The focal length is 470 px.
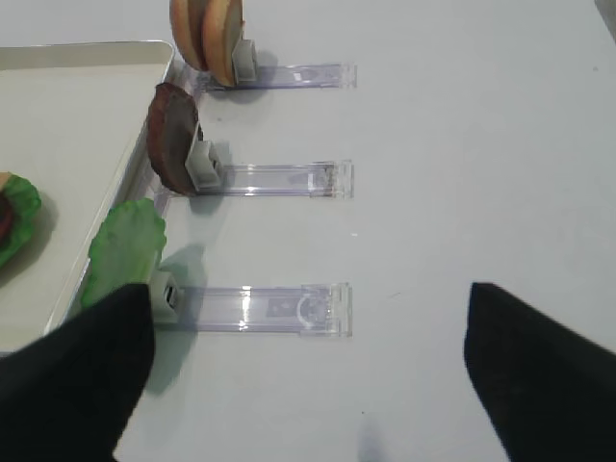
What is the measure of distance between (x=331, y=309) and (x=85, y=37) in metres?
0.51

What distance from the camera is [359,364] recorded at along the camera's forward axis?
12.64 inches

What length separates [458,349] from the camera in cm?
11.1

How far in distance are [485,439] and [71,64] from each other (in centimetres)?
60.8

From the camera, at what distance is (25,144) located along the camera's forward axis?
48.7 cm

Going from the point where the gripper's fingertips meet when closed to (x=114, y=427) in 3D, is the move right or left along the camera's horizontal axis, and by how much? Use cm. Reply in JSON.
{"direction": "left", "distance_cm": 3.8}

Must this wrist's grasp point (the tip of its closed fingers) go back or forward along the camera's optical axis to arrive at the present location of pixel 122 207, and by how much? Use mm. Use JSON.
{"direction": "forward", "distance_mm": 173}

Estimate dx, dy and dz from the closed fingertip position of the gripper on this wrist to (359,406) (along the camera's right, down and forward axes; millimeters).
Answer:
(32, 98, 183)

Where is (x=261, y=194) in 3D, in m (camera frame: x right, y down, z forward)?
(-0.044, -0.019, 0.418)

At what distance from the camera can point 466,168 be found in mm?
414

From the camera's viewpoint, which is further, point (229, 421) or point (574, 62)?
point (574, 62)

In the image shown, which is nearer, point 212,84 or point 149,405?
point 149,405

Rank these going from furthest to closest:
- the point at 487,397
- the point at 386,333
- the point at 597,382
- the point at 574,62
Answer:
the point at 574,62
the point at 386,333
the point at 487,397
the point at 597,382

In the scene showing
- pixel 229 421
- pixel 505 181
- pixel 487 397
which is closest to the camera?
pixel 487 397

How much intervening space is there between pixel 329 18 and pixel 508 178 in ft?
1.01

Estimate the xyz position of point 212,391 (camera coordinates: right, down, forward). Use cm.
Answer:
(-6.7, 11.9, 32.0)

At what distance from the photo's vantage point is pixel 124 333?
0.310 feet

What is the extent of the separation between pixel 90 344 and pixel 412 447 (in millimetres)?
255

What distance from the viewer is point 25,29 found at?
63.6cm

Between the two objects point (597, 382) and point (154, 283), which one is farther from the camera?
point (154, 283)

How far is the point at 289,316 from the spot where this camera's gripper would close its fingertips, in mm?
229

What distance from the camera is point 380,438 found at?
293 mm

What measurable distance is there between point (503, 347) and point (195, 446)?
10.38 inches

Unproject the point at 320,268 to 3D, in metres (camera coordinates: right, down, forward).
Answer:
(0.008, 0.041, 0.368)

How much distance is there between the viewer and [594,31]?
513 millimetres

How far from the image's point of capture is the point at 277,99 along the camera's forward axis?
0.49 metres

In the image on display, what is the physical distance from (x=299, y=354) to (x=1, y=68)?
1.712ft
